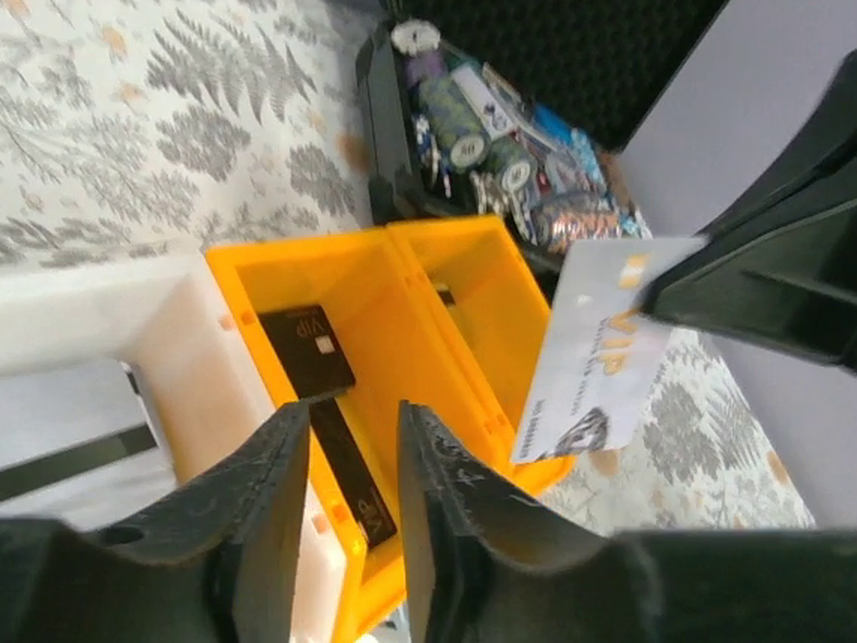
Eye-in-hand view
Input: From the camera's spot, on which side of the silvery VIP card at (602, 341) should I tell someone to look for the black card at (297, 329), right or left?
A. left B. right
Output: A
Input: If the black card at (297, 329) shifted slightly right in the frame, would the horizontal distance between the black card at (297, 329) and the silvery VIP card at (602, 341) shrink?
A. no B. yes
Output: B
